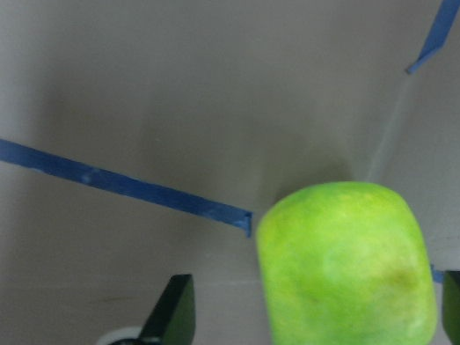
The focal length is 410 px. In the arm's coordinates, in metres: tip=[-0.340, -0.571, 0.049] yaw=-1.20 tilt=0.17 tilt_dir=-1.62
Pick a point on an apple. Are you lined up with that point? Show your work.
Apple: pixel (345, 266)
Going straight down, the gripper lands at: (309, 268)
Gap right in the picture ≈ 0.015 m
Gap up in the picture ≈ 0.002 m
Picture right, in the arm's axes = (cos(yaw), sin(yaw)) = (cos(-1.20), sin(-1.20)) = (0.362, -0.932)
Picture up, in the arm's axes = (-sin(yaw), cos(yaw)) = (0.932, 0.362)
Move = gap right * picture right + gap up * picture up = 0.015 * (0.362, -0.932) + 0.002 * (0.932, 0.362) = (0.007, -0.013) m
Goal = tip + move = (-0.340, -0.571) + (0.007, -0.013) = (-0.333, -0.584) m
Length of the move = sqrt(0.007^2 + (-0.013)^2) = 0.015 m
Lined up (within 0.02 m)? 0.015 < 0.02, so yes
